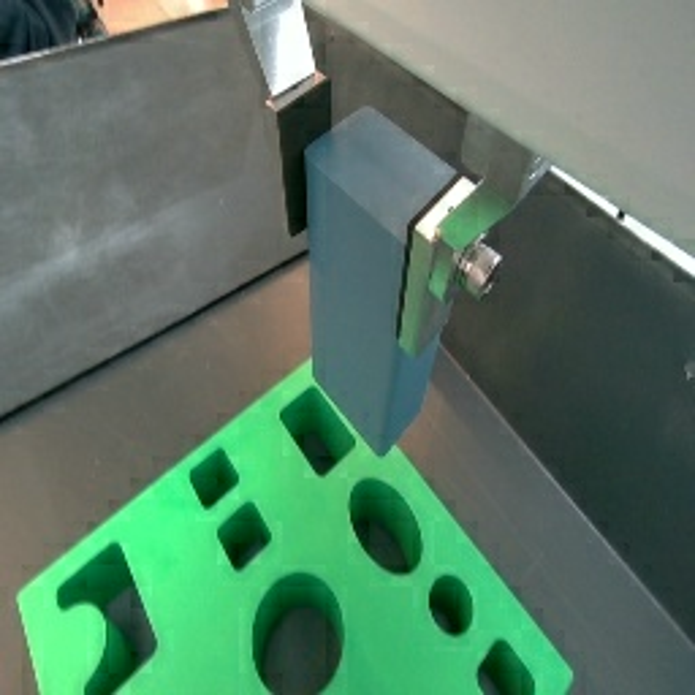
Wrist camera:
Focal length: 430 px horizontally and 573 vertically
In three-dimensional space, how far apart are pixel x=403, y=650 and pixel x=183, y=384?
about 252 millimetres
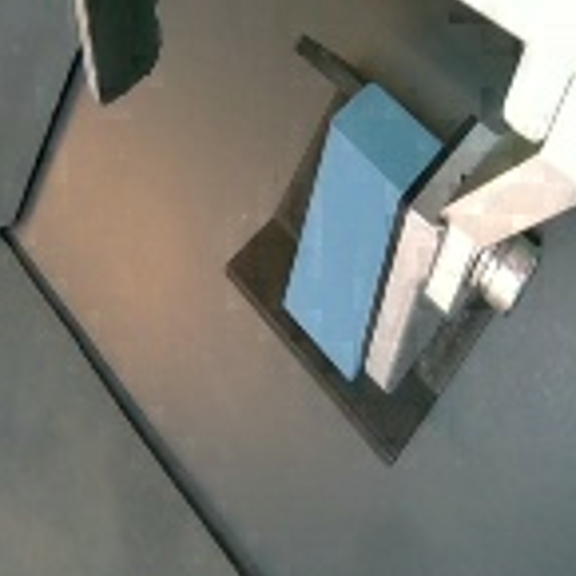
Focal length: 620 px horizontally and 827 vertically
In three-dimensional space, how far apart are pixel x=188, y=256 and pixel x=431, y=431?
about 168 millimetres
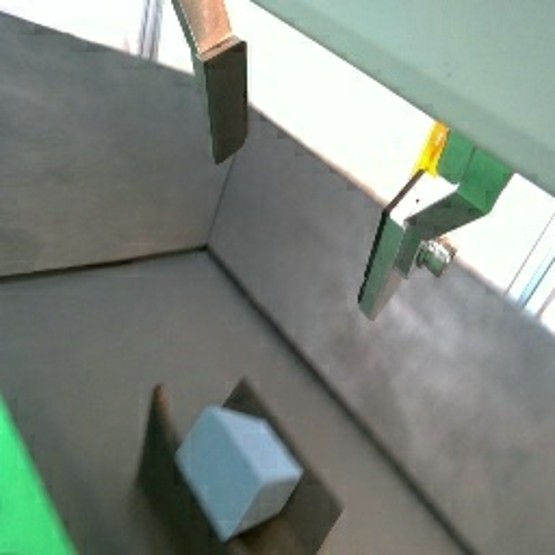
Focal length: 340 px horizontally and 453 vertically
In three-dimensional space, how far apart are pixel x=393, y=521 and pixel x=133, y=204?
about 396 millimetres
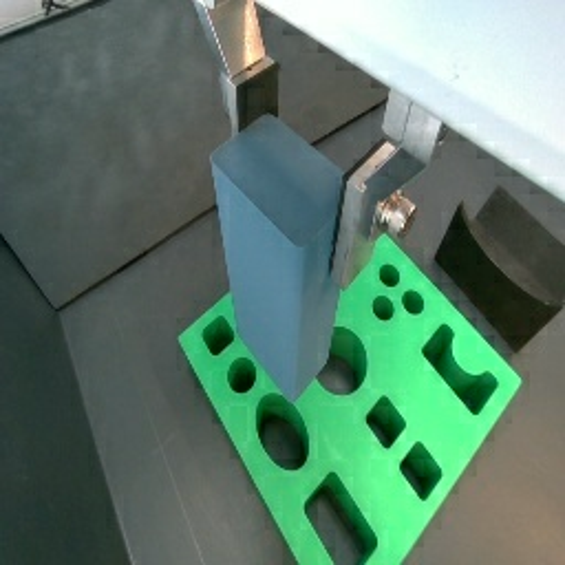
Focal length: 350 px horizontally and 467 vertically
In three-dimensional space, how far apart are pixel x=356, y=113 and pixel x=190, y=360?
about 384 millimetres
